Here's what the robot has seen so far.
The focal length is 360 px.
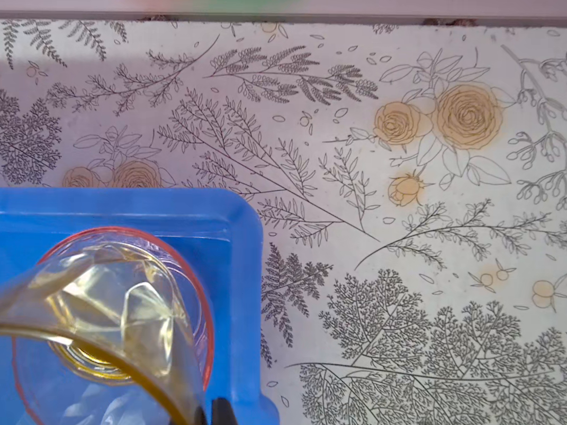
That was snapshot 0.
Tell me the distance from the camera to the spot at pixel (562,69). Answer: 26.0 centimeters.
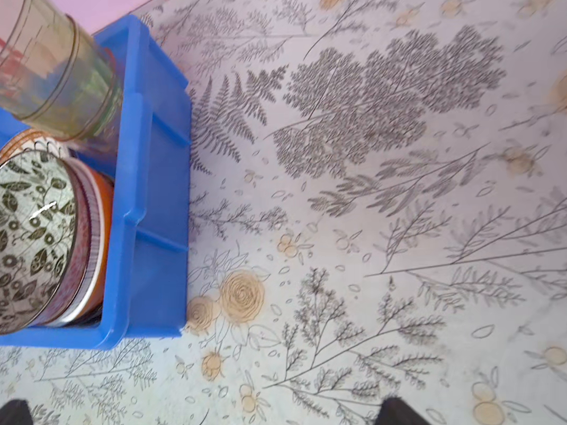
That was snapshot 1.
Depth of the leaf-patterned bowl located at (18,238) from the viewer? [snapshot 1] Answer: 24.7 centimeters.
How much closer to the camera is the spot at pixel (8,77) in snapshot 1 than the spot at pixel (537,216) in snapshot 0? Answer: 5.5 centimeters.
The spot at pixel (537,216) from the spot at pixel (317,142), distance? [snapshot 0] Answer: 13.3 centimeters.
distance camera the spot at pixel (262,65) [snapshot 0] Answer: 24.5 centimeters.
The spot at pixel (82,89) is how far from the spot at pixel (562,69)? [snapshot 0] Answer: 30.8 centimeters.
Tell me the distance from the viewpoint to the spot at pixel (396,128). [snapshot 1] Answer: 27.5 centimeters.
